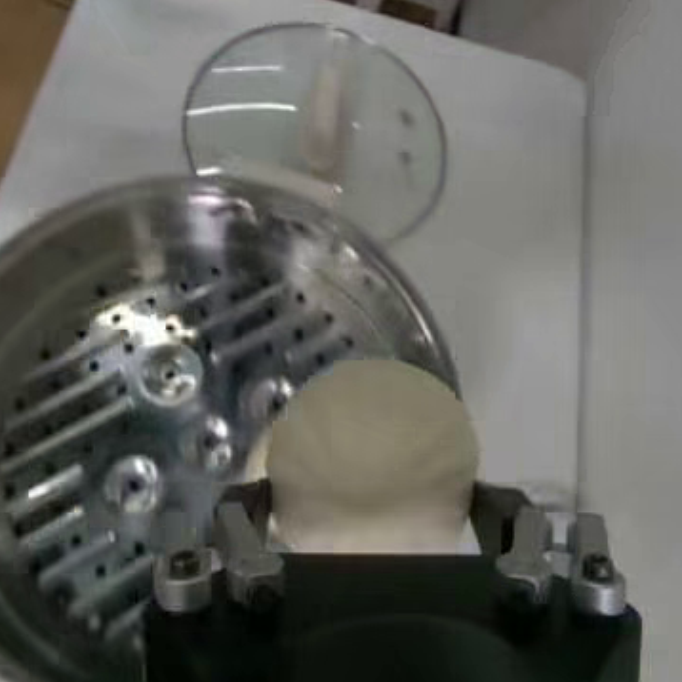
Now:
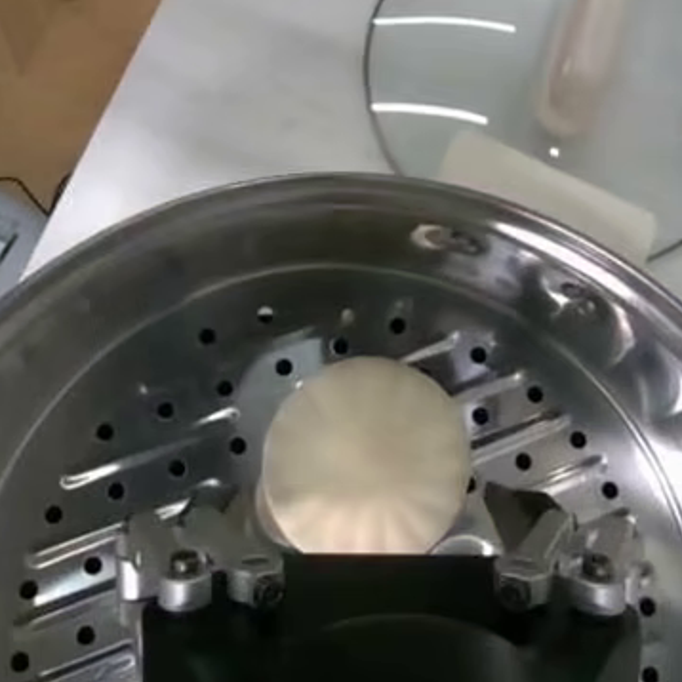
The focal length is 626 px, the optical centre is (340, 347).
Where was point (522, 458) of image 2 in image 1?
[296, 332]
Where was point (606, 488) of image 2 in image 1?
[344, 340]
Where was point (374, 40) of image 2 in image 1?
[186, 123]
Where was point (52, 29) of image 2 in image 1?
out of view
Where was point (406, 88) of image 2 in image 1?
[213, 151]
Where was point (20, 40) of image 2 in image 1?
out of view
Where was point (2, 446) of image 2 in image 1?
out of view
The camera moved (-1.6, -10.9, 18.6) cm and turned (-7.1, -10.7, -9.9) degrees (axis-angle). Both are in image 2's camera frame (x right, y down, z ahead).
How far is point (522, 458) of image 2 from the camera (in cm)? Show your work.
Match in image 1: (296, 332)
Lens distortion: small
Without the rotation = (296, 332) rotated by (7.1, 10.7, 9.9) degrees = (423, 256)
Disparity in y = 256 - 458 = -202 px
Pixels from centre = 256 - 347 = -91 px
Depth = (focal length * move down - pixels from centre * move ahead) / disparity = (626 * (-10.9) - (-91) * 18.6) / (-202) = (-6823.4 - (-1692.6)) / (-202) = -5130.8 / (-202) = 25.4 cm
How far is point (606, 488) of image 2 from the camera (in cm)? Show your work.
Match in image 1: (344, 340)
Lens distortion: small
Without the rotation = (344, 340) rotated by (7.1, 10.7, 9.9) degrees = (471, 272)
Disparity in y = 272 - 488 = -216 px
Pixels from centre = 272 - 347 = -75 px
Depth = (focal length * move down - pixels from centre * move ahead) / disparity = (626 * (-10.9) - (-75) * 18.6) / (-216) = (-6823.4 - (-1395)) / (-216) = -5428.4 / (-216) = 25.1 cm
